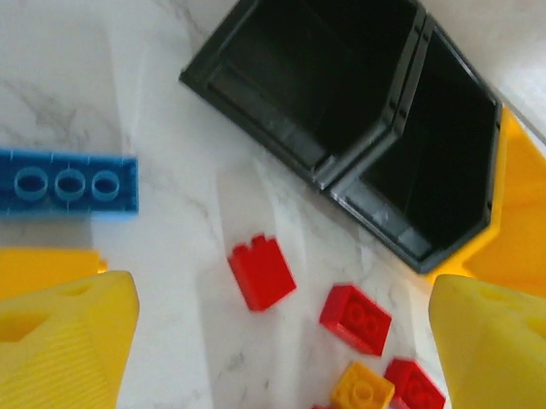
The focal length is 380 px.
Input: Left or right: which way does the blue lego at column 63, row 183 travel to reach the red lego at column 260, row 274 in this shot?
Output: Right.
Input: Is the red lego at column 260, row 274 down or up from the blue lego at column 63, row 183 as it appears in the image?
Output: Down.
